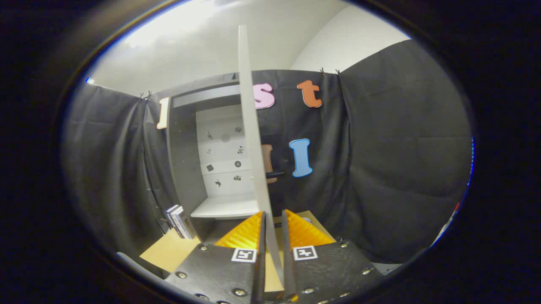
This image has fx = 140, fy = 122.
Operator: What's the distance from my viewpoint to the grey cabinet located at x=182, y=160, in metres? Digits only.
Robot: 0.558
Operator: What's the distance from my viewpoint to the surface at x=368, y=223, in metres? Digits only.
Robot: 0.864
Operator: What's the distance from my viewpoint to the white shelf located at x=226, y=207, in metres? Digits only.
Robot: 0.607
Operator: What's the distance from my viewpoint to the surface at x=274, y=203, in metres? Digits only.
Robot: 1.058
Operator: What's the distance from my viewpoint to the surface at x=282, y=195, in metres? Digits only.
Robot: 1.058
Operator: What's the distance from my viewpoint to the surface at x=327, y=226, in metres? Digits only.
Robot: 1.185
